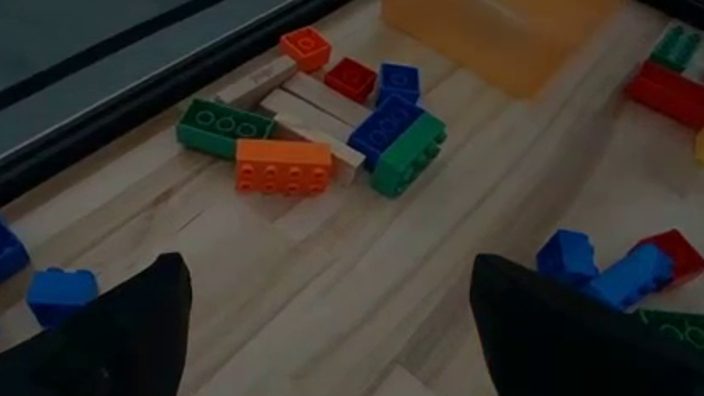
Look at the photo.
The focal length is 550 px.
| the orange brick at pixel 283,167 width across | 0.04 metres |
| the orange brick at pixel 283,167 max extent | 0.06 metres |
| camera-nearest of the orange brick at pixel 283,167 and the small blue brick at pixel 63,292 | the small blue brick |
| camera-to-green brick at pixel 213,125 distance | 0.40 metres |
